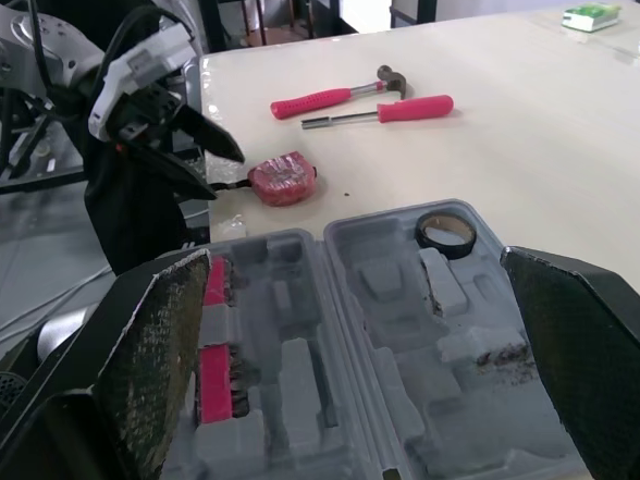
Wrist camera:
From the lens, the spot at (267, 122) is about 519 mm away.
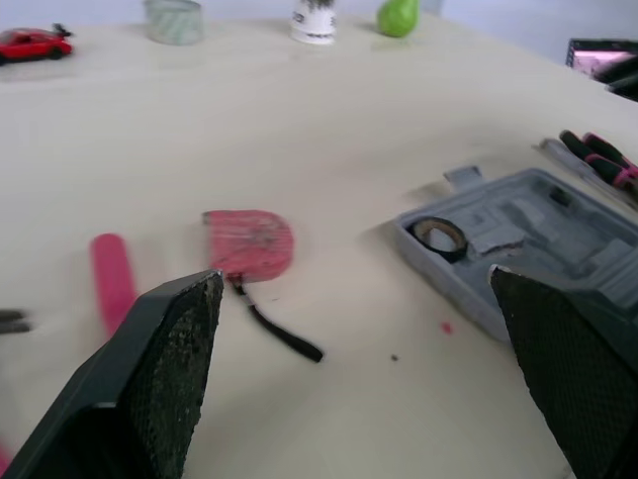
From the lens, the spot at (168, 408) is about 68 mm away.
